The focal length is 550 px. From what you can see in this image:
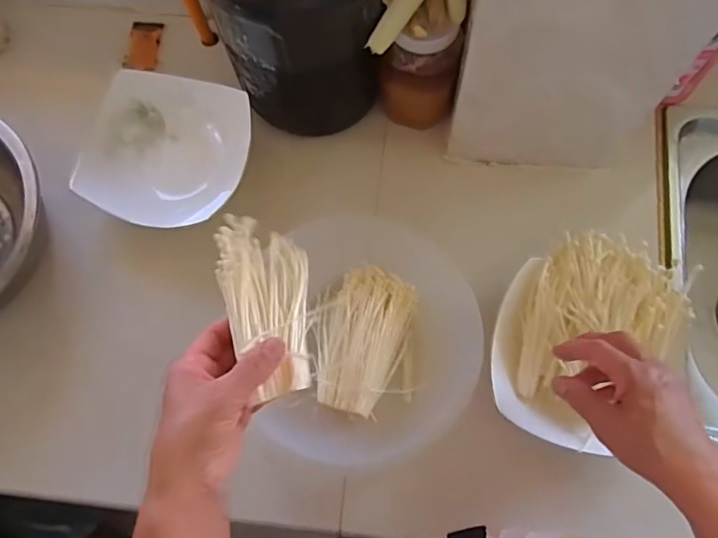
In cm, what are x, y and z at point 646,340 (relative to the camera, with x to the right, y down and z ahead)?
(27.9, 7.0, 52.9)

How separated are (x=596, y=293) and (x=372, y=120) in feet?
1.074

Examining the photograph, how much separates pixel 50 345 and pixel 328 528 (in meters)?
0.377

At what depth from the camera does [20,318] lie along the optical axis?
63.4cm

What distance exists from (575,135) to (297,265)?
33.6 centimetres

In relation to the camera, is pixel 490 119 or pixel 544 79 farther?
pixel 490 119

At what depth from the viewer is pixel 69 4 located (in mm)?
731

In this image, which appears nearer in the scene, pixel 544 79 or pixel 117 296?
pixel 544 79

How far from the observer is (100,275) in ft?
2.113

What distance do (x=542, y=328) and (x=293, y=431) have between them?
0.267 metres

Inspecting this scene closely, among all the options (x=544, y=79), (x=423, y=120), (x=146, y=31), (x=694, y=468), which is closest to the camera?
(x=694, y=468)

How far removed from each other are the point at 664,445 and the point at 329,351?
1.005ft

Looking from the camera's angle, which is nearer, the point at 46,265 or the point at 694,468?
the point at 694,468

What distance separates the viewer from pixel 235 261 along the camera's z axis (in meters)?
0.432

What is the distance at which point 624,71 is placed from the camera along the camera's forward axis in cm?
47.1

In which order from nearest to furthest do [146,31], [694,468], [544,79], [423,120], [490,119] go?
[694,468]
[544,79]
[490,119]
[423,120]
[146,31]

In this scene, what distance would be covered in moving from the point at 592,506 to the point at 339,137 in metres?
0.516

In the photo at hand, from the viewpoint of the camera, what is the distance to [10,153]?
58.4cm

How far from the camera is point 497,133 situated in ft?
1.933

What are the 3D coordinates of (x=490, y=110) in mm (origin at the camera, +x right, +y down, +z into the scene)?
(132, -159, 552)

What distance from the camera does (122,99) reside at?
2.097 feet

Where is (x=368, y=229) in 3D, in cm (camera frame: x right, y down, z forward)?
(1.0, -4.5, 62.3)

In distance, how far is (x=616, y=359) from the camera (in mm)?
416
